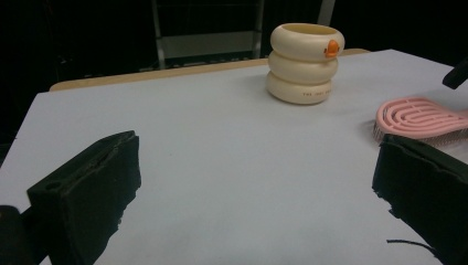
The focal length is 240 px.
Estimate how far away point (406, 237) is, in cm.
18.3
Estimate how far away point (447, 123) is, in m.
0.261
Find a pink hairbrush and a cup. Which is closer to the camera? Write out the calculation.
Pink hairbrush: pixel (413, 118), depth ≈ 27.6 cm
Cup: pixel (307, 44), depth ≈ 30.7 cm
Depths: 27.6 < 30.7
Closer: pink hairbrush
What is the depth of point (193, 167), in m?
0.240
